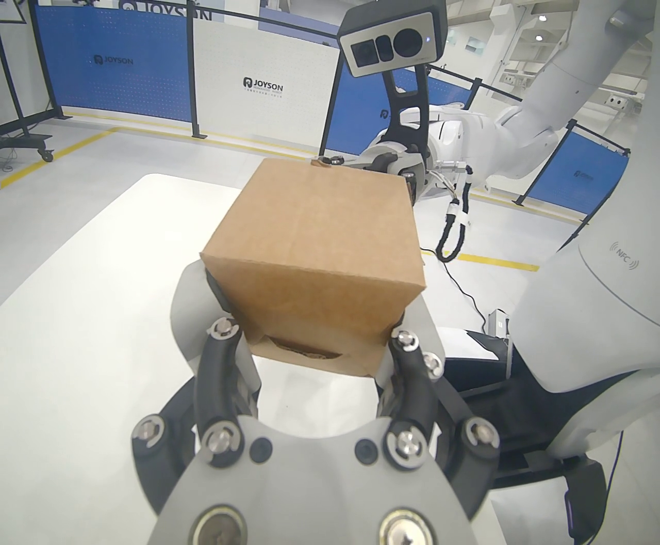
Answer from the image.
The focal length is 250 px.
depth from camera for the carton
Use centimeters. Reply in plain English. 8.7 centimeters or so.
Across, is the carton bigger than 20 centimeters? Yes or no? no
